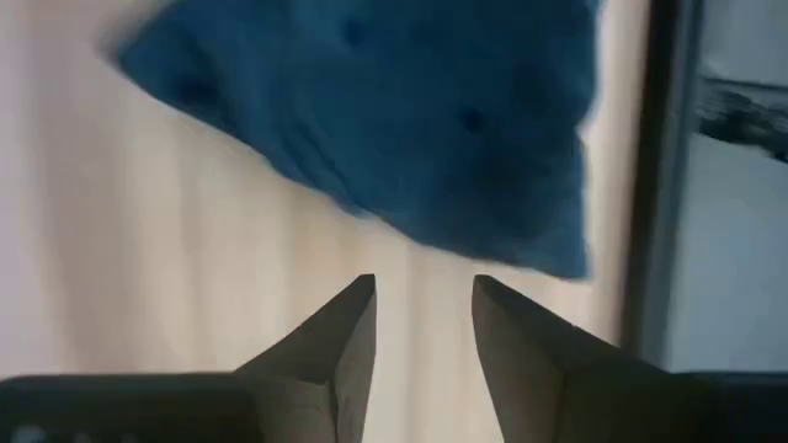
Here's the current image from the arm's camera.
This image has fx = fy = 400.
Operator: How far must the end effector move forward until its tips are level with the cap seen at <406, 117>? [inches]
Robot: 2.9 in
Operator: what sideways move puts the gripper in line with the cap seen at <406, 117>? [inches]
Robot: Left: 0.2 in
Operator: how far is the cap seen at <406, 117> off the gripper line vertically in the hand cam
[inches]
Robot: Up: 1.5 in
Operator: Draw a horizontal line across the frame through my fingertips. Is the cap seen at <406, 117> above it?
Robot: Yes
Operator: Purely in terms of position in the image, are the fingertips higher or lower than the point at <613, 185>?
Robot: Lower
